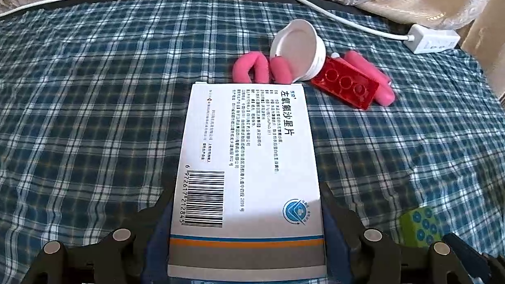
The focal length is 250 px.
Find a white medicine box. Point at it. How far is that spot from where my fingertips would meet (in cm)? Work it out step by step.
Where the fingertips would meet: pixel (245, 184), depth ≈ 13.1 cm
White medicine box: pixel (245, 169), depth ≈ 10.8 cm
Ahead = object depth - fingertip depth = 10.8 - 13.1 = -2.3 cm
Right of the fingertips ≈ 0.0 cm
Down from the fingertips ≈ -1.3 cm
Distance = √(ahead² + right² + down²) = √((-2.3)² + 0.0² + (-1.3)²) = 2.6 cm
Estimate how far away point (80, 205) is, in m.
0.146
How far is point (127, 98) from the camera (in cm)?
21.3
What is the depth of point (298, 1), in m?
0.373
